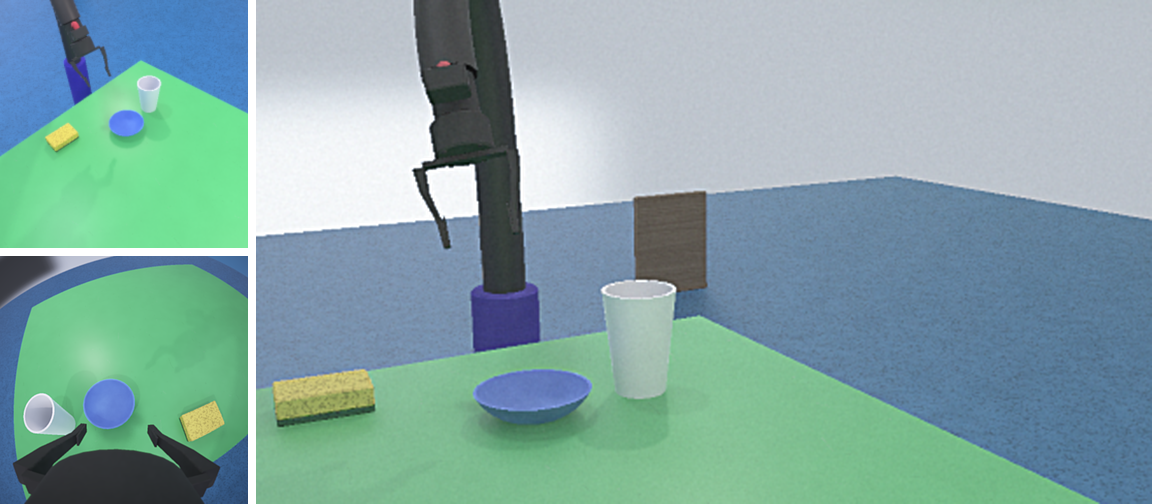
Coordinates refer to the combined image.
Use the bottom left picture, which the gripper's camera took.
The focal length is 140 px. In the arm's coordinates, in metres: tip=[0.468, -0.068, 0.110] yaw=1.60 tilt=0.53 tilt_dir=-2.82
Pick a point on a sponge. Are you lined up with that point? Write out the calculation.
Sponge: at (201, 421)
Going straight down, the gripper lands at: (129, 438)
Error right in the image ~ 0.146 m
Error up in the image ~ 0.018 m
Image right, in the arm's axes = (cos(yaw), sin(yaw)) = (cos(1.60), sin(1.60)) = (-0.029, 1.000)
Image up, in the arm's axes = (-sin(yaw), cos(yaw)) = (-1.000, -0.029)
Move = error right * image right + error up * image up = 0.146 * (-0.029, 1.000) + 0.018 * (-1.000, -0.029) = (-0.022, 0.145) m
Goal = tip + move = (0.468, -0.068) + (-0.022, 0.145) = (0.446, 0.077) m
Length of the move = sqrt((-0.022)**2 + 0.145**2) = 0.147 m
Lined up (within 0.02 m)? 0.147 >= 0.02, so no
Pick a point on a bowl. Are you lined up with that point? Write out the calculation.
Bowl: at (108, 403)
Going straight down, the gripper lands at: (129, 438)
Error right in the image ~ -0.045 m
Error up in the image ~ 0.076 m
Image right, in the arm's axes = (cos(yaw), sin(yaw)) = (cos(1.60), sin(1.60)) = (-0.029, 1.000)
Image up, in the arm's axes = (-sin(yaw), cos(yaw)) = (-1.000, -0.029)
Move = error right * image right + error up * image up = -0.045 * (-0.029, 1.000) + 0.076 * (-1.000, -0.029) = (-0.075, -0.047) m
Goal = tip + move = (0.468, -0.068) + (-0.075, -0.047) = (0.393, -0.115) m
Length of the move = sqrt((-0.075)**2 + (-0.047)**2) = 0.089 m
Lined up (within 0.02 m)? 0.089 >= 0.02, so no
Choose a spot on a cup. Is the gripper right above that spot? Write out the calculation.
Cup: at (43, 415)
Going straight down, the gripper lands at: (129, 438)
Error right in the image ~ -0.176 m
Error up in the image ~ 0.033 m
Image right, in the arm's axes = (cos(yaw), sin(yaw)) = (cos(1.60), sin(1.60)) = (-0.029, 1.000)
Image up, in the arm's axes = (-sin(yaw), cos(yaw)) = (-1.000, -0.029)
Move = error right * image right + error up * image up = -0.176 * (-0.029, 1.000) + 0.033 * (-1.000, -0.029) = (-0.028, -0.177) m
Goal = tip + move = (0.468, -0.068) + (-0.028, -0.177) = (0.440, -0.245) m
Length of the move = sqrt((-0.028)**2 + (-0.177)**2) = 0.179 m
Lined up (within 0.02 m)? 0.179 >= 0.02, so no
